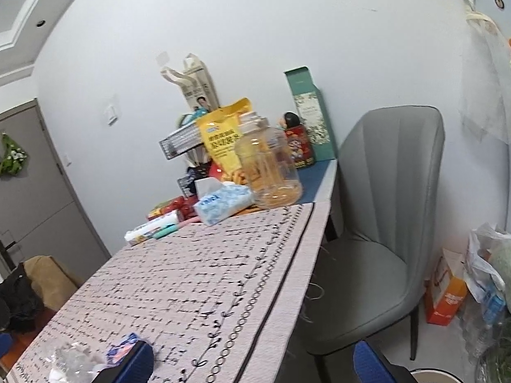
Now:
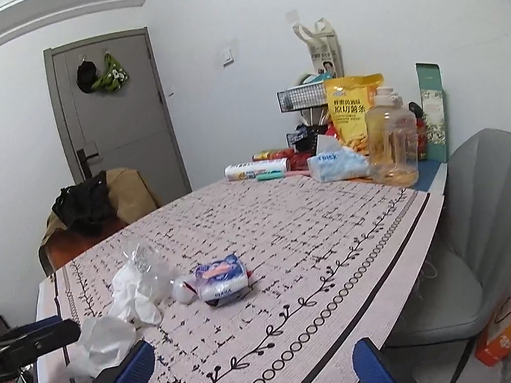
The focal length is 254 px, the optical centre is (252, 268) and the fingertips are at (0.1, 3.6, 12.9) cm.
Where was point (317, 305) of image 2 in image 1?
[208, 363]
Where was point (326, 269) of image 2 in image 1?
[213, 324]
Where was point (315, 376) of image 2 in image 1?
out of view
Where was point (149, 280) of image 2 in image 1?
[73, 375]
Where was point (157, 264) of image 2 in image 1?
[76, 358]
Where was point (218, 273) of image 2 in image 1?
[124, 354]
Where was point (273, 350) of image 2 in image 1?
out of view
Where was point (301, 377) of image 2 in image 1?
out of view
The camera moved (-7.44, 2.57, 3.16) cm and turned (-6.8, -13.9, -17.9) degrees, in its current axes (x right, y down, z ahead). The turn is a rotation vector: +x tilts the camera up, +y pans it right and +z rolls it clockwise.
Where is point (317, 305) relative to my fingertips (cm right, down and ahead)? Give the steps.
Same point in image 1: (208, 363)
Lens distortion: too large to triangulate
Estimated depth ≈ 25.0 cm
Right of the camera ≈ 6.6 cm
Down from the camera ≈ 3.7 cm
From the fingertips = (right, down, depth) − fingertips = (6.6, 3.7, 25.0) − (0.1, 3.6, 12.9) = (6.5, 0.1, 12.1) cm
Would the fingertips close on that exact spot? no
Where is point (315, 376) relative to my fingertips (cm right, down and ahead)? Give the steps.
Same point in image 1: out of view, so can't triangulate
Estimated depth ≈ 18.4 cm
Right of the camera ≈ 5.0 cm
Down from the camera ≈ 8.6 cm
From the fingertips = (right, down, depth) − fingertips = (5.0, 8.6, 18.4) − (0.1, 3.6, 12.9) = (4.9, 5.0, 5.5) cm
Would the fingertips close on that exact spot? no
